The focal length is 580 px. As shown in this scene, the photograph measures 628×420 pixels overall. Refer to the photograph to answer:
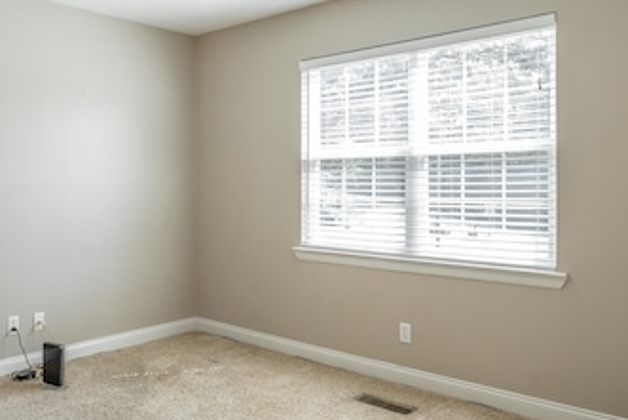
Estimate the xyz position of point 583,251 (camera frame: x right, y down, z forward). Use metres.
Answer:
(1.32, 0.21, 3.12)

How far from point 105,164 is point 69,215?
48cm

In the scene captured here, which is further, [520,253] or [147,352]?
[147,352]

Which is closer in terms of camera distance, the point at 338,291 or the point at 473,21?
the point at 473,21

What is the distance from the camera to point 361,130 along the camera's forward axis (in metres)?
3.92

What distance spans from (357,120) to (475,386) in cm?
177

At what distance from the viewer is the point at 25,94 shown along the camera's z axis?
12.0 feet

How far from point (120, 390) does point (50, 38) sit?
237 cm

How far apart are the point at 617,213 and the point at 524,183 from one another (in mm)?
457

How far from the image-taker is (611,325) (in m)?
3.05

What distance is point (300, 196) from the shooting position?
166 inches

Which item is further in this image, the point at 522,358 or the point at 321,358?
the point at 321,358

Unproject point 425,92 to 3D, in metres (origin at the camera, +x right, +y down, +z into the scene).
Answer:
(0.66, -0.71, 3.63)

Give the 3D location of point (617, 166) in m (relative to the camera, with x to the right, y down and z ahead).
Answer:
(1.44, -0.21, 3.02)

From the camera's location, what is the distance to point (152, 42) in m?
4.48

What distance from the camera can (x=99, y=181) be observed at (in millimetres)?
4129

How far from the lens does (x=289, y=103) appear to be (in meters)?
4.24

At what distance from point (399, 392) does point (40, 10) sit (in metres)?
3.37

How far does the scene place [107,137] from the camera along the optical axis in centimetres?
417

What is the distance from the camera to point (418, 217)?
3.68 metres

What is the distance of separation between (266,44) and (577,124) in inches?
87.8
